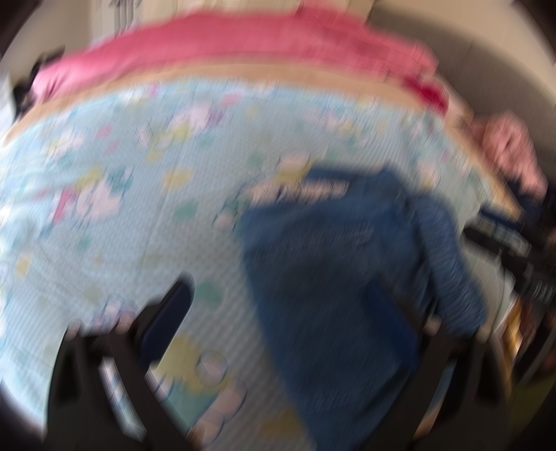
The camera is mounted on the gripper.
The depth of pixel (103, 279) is 12.4 cm.
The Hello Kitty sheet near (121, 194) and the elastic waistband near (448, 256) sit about 28.2 cm from each other.
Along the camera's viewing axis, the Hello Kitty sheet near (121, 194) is 17.4 cm out.
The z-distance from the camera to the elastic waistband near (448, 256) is 10.5 cm.
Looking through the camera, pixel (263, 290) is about 12.1 cm away.
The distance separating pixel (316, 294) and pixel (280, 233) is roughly 4.3 cm.
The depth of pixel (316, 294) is 11.3 cm.
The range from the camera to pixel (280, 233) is 13.1 cm.
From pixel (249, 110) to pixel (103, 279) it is 28.0 cm.
